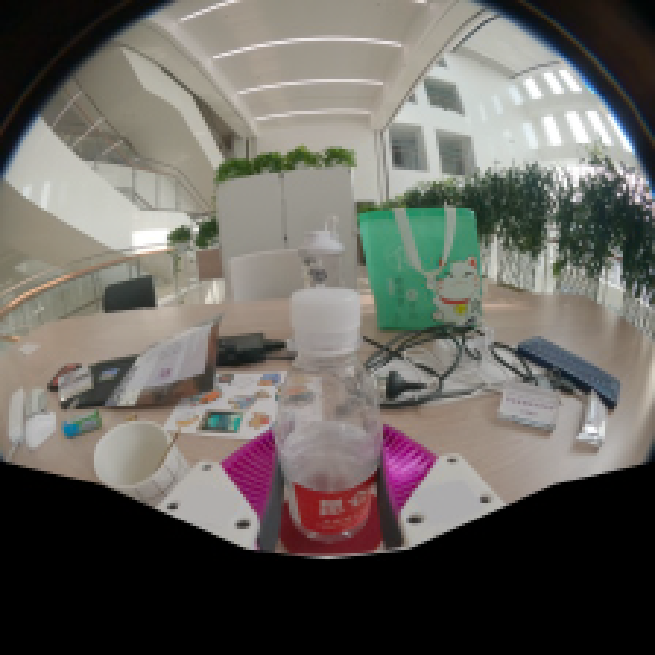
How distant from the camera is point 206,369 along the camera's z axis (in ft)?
1.122

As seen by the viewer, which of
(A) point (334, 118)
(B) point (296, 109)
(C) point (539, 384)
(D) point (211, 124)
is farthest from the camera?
(A) point (334, 118)

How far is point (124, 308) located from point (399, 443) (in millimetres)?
1670

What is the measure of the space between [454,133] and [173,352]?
7928mm

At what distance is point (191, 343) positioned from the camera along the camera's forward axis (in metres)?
0.417

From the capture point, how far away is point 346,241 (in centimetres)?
266.7

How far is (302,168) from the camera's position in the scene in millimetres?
2429

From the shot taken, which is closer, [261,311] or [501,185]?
[261,311]

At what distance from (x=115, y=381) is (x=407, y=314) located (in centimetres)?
58.8

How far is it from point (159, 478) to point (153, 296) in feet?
4.732

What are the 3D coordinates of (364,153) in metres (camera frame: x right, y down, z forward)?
(0.997, -4.931, 6.035)

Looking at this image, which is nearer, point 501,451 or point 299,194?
point 501,451

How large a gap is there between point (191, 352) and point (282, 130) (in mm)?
8081

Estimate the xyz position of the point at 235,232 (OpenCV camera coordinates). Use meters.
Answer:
(-1.038, -1.037, 2.566)

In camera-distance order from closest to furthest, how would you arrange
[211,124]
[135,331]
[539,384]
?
[539,384]
[135,331]
[211,124]

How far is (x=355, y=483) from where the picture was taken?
0.101 meters

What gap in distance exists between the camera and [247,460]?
10.0cm

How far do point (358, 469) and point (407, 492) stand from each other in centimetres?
2.8

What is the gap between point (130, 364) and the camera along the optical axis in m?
0.395

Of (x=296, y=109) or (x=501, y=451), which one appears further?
(x=296, y=109)

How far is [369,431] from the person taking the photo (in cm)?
10.1

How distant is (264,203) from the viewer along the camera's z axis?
2.475m

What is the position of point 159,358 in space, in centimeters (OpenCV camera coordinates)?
(-31.8, 6.0, 39.9)
